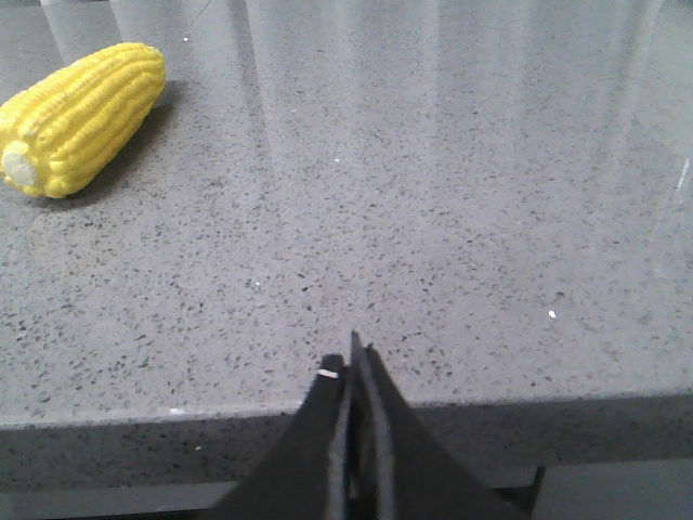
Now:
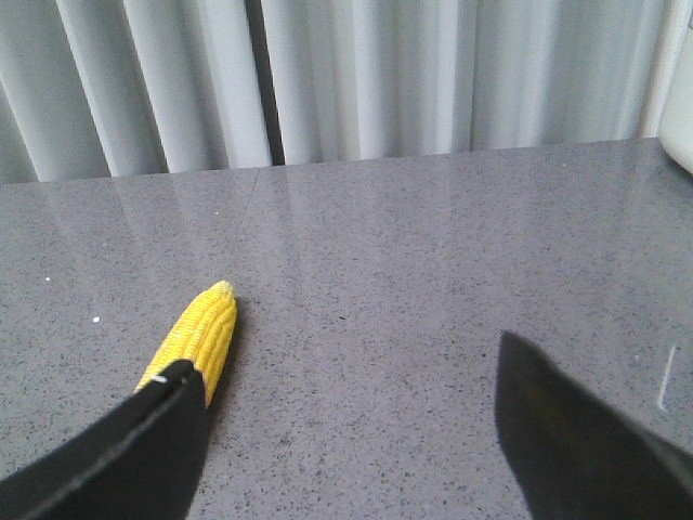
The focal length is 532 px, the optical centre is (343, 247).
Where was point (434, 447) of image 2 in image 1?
[410, 183]
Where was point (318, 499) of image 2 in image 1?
[254, 228]
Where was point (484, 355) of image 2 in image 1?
[476, 113]
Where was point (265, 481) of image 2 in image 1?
[186, 215]
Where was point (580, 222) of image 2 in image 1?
[590, 18]
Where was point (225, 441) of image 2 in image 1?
[138, 185]
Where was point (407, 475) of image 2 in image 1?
[373, 205]
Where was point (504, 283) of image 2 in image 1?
[500, 62]
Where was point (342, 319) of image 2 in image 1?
[301, 92]
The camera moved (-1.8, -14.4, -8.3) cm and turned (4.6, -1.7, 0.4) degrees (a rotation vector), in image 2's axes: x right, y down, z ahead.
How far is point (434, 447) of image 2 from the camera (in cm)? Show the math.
Match in image 1: (410, 183)
Lens distortion: small
Without the rotation = (410, 183) rotated by (-4.6, 1.7, -0.4) degrees = (425, 225)
Parallax in y = 225 - 447 = -222 px
Pixels from centre = 225 - 247 = -22 px
Depth = (focal length · move down - pixels from centre · move ahead) / parallax = (532 · (-14.4) - (-22) · (-8.3)) / (-222) = (-7660.8 - 182.6) / (-222) = -7843.4 / (-222) = 35.3 cm
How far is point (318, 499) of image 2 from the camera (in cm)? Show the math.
Match in image 1: (254, 228)
Lens distortion: small
Without the rotation = (254, 228) rotated by (-4.6, 1.7, -0.4) degrees = (270, 271)
Parallax in y = 271 - 499 = -228 px
Pixels from centre = 271 - 247 = 24 px
Depth = (focal length · move down - pixels from centre · move ahead) / parallax = (532 · (-14.4) - 24 · (-8.3)) / (-228) = (-7660.8 - (-199.2)) / (-228) = -7461.6 / (-228) = 32.7 cm
